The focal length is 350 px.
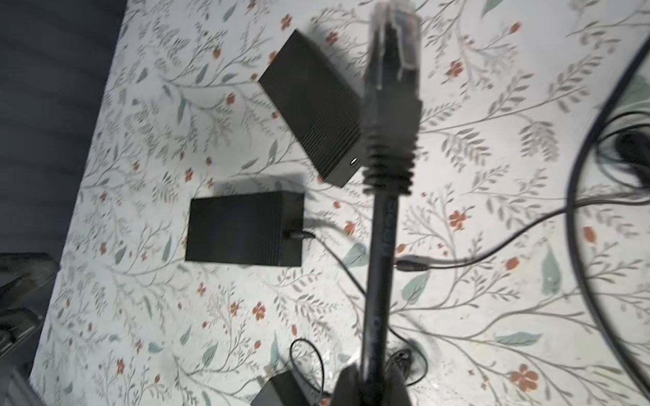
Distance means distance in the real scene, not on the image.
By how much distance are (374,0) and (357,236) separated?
0.688 ft

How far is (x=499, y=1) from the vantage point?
0.824ft

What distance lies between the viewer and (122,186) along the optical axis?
1.837ft

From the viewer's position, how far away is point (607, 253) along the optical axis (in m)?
0.19

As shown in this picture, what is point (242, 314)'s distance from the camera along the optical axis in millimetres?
380

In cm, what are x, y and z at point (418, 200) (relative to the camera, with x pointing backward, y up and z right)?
(-27.5, 0.2, 7.6)

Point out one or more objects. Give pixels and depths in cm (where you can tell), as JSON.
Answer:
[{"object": "cord", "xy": [380, 262]}, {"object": "plug", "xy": [393, 45], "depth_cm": 7.8}]

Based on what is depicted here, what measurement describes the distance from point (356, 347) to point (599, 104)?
247mm

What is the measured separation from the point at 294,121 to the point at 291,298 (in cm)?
15.6

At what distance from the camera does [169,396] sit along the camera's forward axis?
0.43 m

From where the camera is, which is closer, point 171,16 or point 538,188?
point 538,188

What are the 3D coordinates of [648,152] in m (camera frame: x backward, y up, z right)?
(-0.177, 0.027, 0.186)

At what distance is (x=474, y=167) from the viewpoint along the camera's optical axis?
0.25 meters

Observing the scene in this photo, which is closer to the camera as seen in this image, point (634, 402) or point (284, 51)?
point (634, 402)

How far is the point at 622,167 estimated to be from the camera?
193mm

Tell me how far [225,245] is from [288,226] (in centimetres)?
7.8

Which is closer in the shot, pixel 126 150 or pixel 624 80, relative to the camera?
pixel 624 80

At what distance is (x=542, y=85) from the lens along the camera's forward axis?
22.6cm
